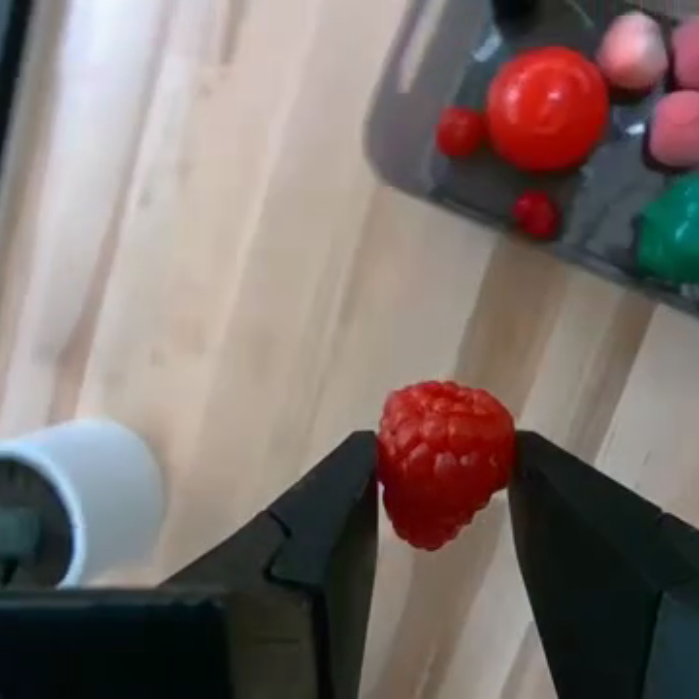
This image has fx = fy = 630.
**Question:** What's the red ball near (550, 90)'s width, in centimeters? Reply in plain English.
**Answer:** The red ball near (550, 90) is approximately 5.3 centimeters in width.

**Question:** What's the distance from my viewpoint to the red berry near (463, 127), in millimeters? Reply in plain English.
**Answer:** The distance between the lens and the red berry near (463, 127) is 308 millimeters.

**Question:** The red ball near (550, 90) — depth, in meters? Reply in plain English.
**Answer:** The camera sees the red ball near (550, 90) at a depth of 0.276 meters.

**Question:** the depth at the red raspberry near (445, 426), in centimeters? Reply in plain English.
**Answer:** The red raspberry near (445, 426) is at a depth of 10.0 centimeters.

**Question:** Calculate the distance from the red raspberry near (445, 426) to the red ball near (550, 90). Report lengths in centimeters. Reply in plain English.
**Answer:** A straight line from the red raspberry near (445, 426) to the red ball near (550, 90) would be 22.6 centimeters long.

